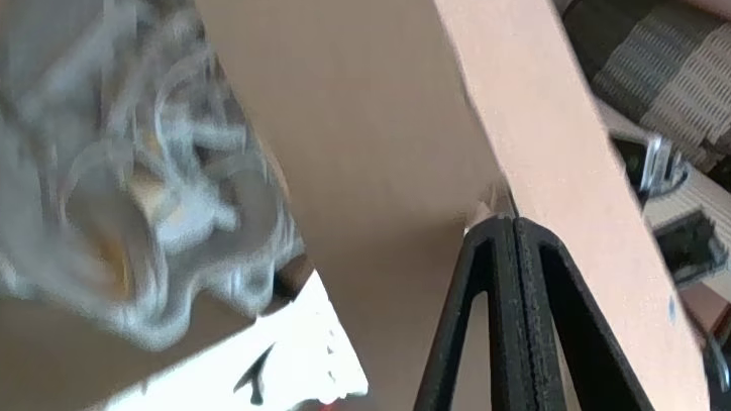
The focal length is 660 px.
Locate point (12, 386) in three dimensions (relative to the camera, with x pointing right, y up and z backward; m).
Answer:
(-0.163, -0.085, -0.319)

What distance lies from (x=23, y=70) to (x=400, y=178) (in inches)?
8.51

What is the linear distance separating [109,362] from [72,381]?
0.020 metres

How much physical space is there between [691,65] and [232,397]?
32.07 inches

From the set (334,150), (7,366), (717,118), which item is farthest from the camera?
(717,118)

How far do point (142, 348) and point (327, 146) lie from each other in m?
0.236

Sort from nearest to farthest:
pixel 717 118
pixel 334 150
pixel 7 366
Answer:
pixel 334 150 → pixel 7 366 → pixel 717 118

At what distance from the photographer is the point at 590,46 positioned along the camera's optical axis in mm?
940

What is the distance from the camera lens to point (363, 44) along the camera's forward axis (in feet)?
0.540

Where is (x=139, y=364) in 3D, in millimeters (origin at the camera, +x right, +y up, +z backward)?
(-116, -83, -352)

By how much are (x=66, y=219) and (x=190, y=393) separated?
1.792ft

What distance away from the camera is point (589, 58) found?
94.2 cm

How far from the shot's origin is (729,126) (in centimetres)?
85.8

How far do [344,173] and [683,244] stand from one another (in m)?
0.371

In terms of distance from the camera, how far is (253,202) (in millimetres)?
349

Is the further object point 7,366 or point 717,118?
point 717,118

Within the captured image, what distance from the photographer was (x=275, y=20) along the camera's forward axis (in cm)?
17.2

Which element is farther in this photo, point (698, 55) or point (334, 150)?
point (698, 55)

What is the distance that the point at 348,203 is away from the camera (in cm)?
16.7

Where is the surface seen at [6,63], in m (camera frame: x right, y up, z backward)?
(-0.151, 0.060, -0.307)

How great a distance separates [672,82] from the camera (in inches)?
34.74

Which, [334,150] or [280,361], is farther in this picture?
[280,361]

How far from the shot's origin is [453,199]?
15.5cm
